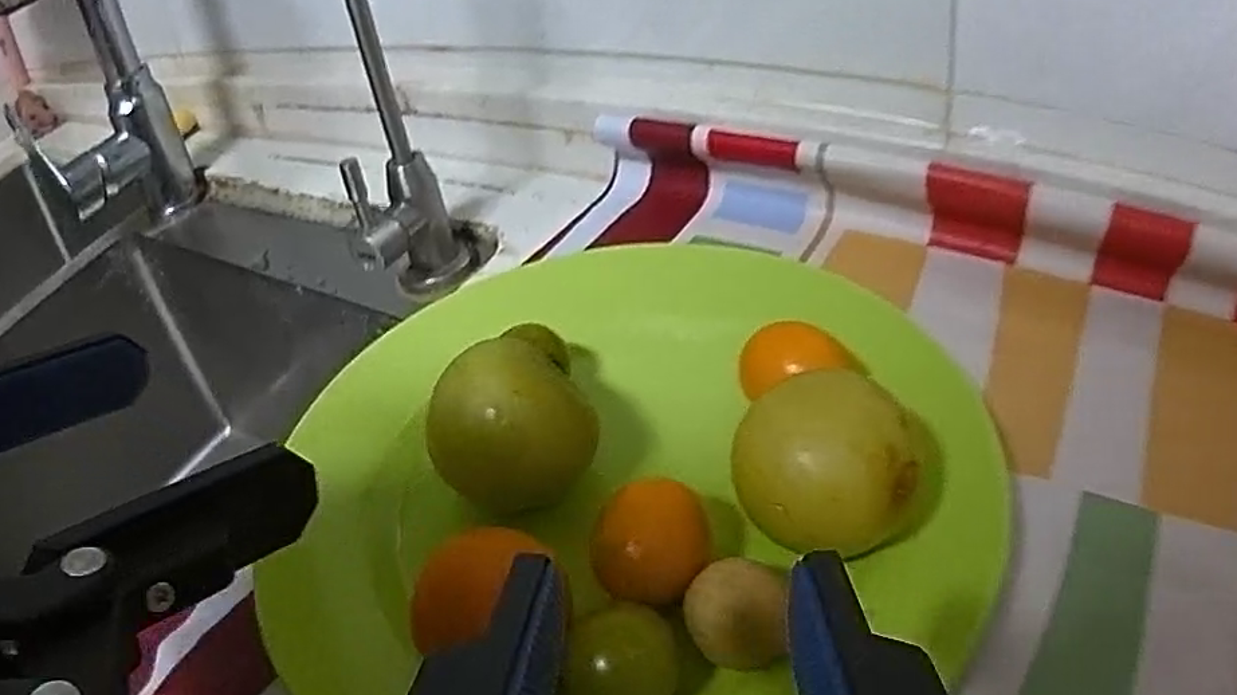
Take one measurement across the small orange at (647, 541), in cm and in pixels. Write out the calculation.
Physical size: about 3.0 cm
Opposite edges: (590, 541), (710, 541)
Size in pixels = 710 - 590 = 120 px
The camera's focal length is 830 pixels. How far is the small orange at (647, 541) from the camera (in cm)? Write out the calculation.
Depth = focal length * physical size / size in pixels = 830 * 3.0 / 120 = 20.8 cm
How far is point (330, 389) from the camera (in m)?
0.266
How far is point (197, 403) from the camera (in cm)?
34.6
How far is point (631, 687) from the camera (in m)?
0.175
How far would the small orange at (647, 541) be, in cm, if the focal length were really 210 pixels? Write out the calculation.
Depth = focal length * physical size / size in pixels = 210 * 3.0 / 120 = 5.2 cm
